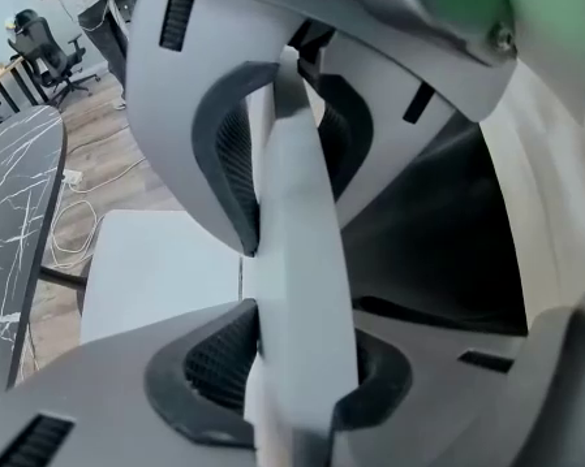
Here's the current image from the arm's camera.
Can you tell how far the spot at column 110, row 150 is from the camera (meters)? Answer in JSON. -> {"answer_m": 0.936}
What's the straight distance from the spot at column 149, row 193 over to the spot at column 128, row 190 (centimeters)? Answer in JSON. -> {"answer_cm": 14.7}
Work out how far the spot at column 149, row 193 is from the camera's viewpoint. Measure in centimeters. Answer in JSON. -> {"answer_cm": 89.6}
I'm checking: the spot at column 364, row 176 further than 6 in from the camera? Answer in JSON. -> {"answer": false}
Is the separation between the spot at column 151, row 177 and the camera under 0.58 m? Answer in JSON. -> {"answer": false}
